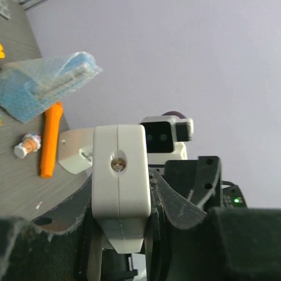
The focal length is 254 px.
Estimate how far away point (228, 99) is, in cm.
76.3
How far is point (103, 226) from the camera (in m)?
0.097
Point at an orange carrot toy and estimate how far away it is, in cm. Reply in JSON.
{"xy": [50, 140], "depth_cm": 63.4}
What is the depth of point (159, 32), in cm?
76.6
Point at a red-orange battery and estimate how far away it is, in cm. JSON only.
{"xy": [26, 145], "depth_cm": 54.2}
